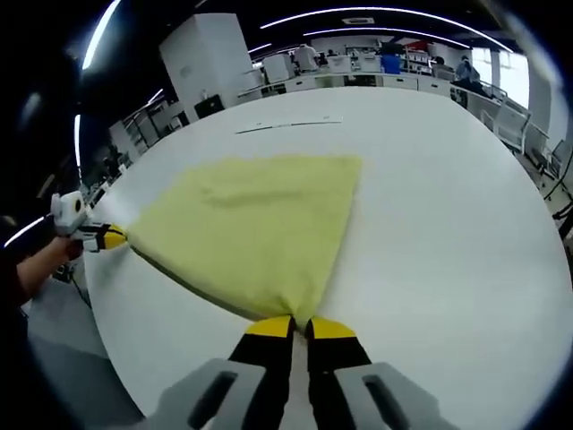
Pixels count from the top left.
How far back from the lens is pixel <265, 116>?
Approximately 53.6 cm
In the actual world, pixel <322, 209> is how far from pixel <349, 147>?
Approximately 15.0 cm
For this image, determine the depth of pixel <349, 147>.
Approximately 26.6 cm
How far from the camera would you say pixel <414, 110> is?
Approximately 36.3 cm
Need depth of pixel <188, 358> from the camera.
Approximately 11.1 cm
Please report how much more distance separates the camera from pixel <352, 130> than from pixel <231, 278>.
Approximately 16.6 cm
Can you tell how far pixel <322, 209> is from the camera?
Approximately 17.9 cm
how far is pixel <414, 110> from pixel <188, 358> in real life
Approximately 64.7 cm
